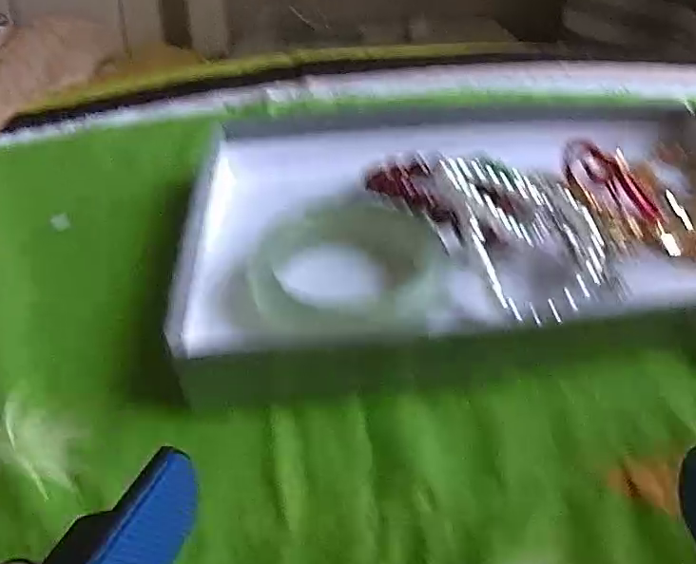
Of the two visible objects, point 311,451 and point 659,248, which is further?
point 659,248

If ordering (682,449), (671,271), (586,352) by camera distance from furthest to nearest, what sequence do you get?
(671,271) > (586,352) > (682,449)

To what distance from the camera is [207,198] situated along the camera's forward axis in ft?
0.841

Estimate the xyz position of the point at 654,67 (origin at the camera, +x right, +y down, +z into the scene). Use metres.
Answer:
(0.272, -0.198, 0.454)

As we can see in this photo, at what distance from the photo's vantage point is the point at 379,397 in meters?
0.197

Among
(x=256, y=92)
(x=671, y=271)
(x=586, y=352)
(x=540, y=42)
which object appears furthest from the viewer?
(x=540, y=42)

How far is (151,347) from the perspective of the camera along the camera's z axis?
0.222 m

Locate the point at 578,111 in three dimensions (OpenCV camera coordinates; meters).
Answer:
(0.132, -0.101, 0.314)

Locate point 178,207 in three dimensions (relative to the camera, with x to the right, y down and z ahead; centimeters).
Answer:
(-9.1, -3.9, 30.0)

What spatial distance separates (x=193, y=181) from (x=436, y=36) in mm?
759

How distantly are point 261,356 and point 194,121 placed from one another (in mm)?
257

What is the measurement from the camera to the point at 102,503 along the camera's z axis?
16.9 centimetres

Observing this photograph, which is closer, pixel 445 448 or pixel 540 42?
pixel 445 448

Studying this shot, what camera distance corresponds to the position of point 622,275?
0.236m

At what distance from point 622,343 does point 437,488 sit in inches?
3.36

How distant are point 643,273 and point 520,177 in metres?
0.089

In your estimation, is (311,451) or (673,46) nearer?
(311,451)

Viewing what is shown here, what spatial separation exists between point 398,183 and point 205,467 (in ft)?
0.451

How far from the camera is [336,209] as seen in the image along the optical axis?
250 mm

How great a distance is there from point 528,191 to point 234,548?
0.208m

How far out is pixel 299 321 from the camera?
7.98 inches

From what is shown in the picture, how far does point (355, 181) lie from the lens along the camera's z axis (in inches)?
11.86

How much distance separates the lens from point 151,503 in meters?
0.093
